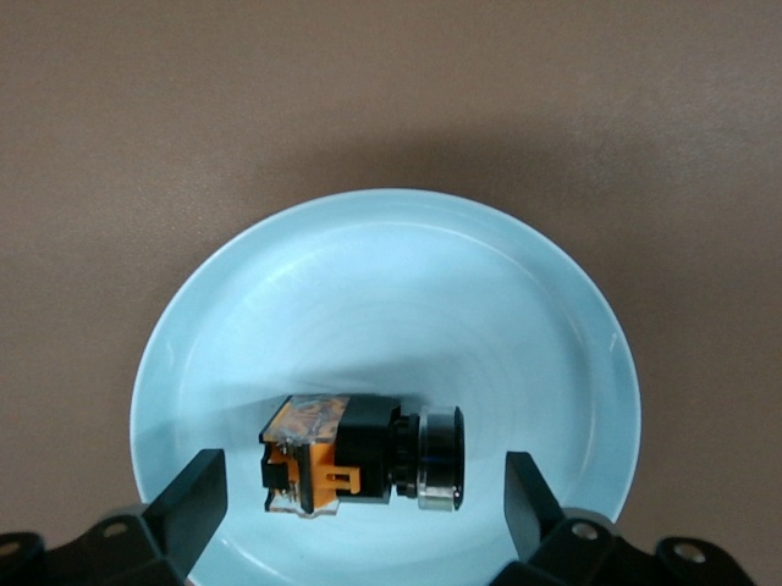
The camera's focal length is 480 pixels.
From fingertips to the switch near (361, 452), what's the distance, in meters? 0.018
